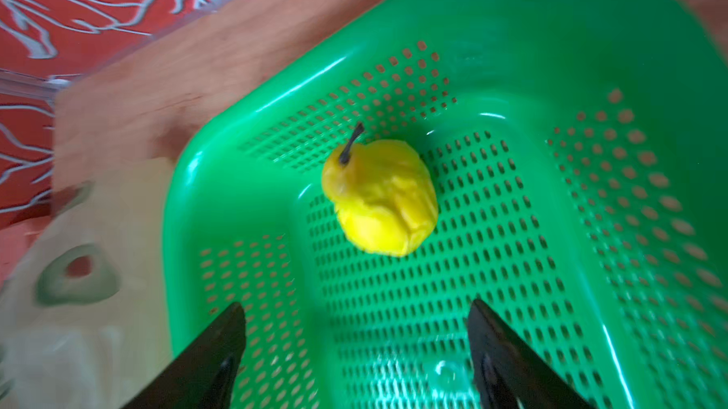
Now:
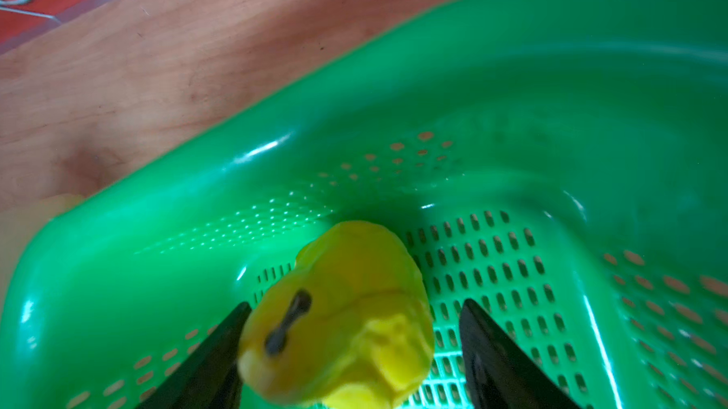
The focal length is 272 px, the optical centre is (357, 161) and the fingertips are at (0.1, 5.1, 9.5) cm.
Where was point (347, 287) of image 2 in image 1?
[381, 154]
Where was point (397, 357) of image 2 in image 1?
[411, 205]
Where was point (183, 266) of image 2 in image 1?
[264, 182]
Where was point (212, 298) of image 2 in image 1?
[278, 213]
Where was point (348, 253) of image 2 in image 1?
[382, 146]
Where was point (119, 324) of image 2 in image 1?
[226, 212]
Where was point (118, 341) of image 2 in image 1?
[225, 224]
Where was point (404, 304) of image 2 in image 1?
[416, 176]
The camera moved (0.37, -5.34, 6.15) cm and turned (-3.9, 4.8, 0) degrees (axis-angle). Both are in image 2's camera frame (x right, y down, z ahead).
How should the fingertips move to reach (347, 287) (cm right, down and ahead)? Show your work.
Match in image 1: (381, 154)
Lens distortion: small
Corrected for the turn = (381, 154) rotated by (3.9, -4.8, 0) degrees = (358, 135)
Shift in y = 135 - 287 = -152 px
Pixels from centre = 135 - 161 = -26 px
Depth = (focal length · move down - pixels from centre · move ahead) / shift = (272 · (-5.34) - (-26) · 6.15) / (-152) = (-1452.48 - (-159.9)) / (-152) = -1292.58 / (-152) = 8.5 cm
Right of the camera ≈ -0.3 cm
Down from the camera ≈ 3.7 cm
From the fingertips = (right, down, depth) - fingertips = (-0.3, 3.7, 8.5) - (0.1, 5.1, 9.5) = (-0.4, -1.4, -1.0) cm
Would closing now pinch that exact spot? maybe
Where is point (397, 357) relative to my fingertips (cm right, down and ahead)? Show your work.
Match in image 1: (411, 205)
Lens distortion: small
Corrected for the turn = (411, 205) rotated by (3.9, -4.8, 0) degrees = (387, 186)
Shift in y = 186 - 357 = -171 px
Pixels from centre = 186 - 161 = 25 px
Depth = (focal length · move down - pixels from centre · move ahead) / shift = (272 · (-5.34) - 25 · 6.15) / (-171) = (-1452.48 - 153.75) / (-171) = -1606.23 / (-171) = 9.4 cm
Right of the camera ≈ 1.4 cm
Down from the camera ≈ 6.3 cm
From the fingertips = (right, down, depth) - fingertips = (1.4, 6.3, 9.4) - (0.1, 5.1, 9.5) = (1.3, 1.2, -0.1) cm
Would closing now pinch that exact spot? maybe
